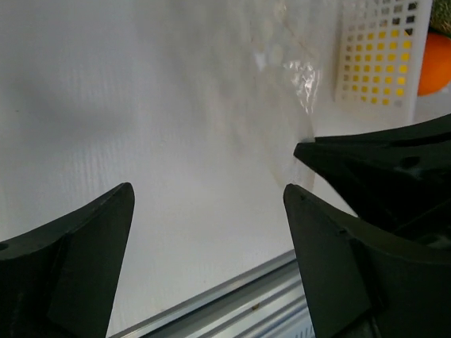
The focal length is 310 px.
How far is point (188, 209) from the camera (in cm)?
28.7
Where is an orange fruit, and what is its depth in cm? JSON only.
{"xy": [441, 56], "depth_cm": 35.4}
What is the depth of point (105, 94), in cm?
22.1
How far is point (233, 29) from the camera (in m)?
0.271
